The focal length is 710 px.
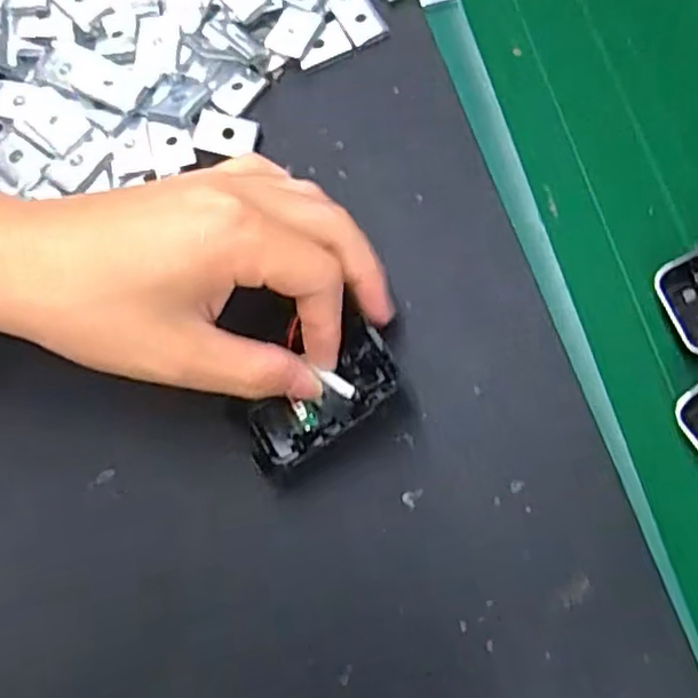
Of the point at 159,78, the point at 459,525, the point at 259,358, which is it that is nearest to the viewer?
the point at 259,358

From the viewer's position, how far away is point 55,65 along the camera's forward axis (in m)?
0.349

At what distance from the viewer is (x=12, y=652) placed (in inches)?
11.75

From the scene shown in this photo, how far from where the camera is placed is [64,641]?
299mm

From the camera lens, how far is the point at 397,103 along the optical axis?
1.150ft

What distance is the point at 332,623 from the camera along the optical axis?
0.948 ft

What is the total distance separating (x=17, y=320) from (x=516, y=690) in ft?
0.730

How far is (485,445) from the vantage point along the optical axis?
0.984ft

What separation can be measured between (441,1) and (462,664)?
318 millimetres

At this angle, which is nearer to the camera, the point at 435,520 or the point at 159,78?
the point at 435,520

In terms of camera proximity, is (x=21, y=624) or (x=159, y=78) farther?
(x=159, y=78)

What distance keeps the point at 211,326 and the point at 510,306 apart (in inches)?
5.24

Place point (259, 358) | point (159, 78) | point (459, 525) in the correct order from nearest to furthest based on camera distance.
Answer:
point (259, 358)
point (459, 525)
point (159, 78)

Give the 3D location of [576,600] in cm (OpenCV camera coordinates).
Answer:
(8.9, 9.7, 28.0)

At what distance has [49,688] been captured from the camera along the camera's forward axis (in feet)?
0.965

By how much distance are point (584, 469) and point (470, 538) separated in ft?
0.177

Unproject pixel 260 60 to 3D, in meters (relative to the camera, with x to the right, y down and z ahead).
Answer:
(-0.045, -0.147, 0.356)

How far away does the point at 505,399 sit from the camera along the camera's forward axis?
0.303m

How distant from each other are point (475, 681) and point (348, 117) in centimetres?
25.7

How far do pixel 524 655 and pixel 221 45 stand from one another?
12.07 inches

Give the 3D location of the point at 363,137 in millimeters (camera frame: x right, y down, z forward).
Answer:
(7, -105, 348)

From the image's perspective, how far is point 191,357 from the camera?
0.254 meters
